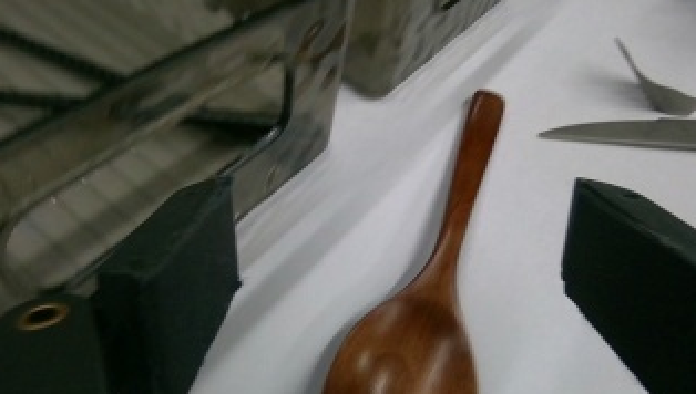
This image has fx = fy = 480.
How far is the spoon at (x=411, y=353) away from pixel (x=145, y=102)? I'd say 9.4cm.
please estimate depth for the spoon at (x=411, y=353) Close to 13.5cm.
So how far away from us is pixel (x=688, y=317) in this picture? Its depth is about 6.6cm.
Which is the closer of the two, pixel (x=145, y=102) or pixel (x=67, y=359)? Pixel (x=67, y=359) is closer.
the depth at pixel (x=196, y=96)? Its depth is about 11.4cm.
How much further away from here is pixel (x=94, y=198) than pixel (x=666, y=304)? 9.9cm.
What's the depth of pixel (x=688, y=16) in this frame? 32.2cm or so.
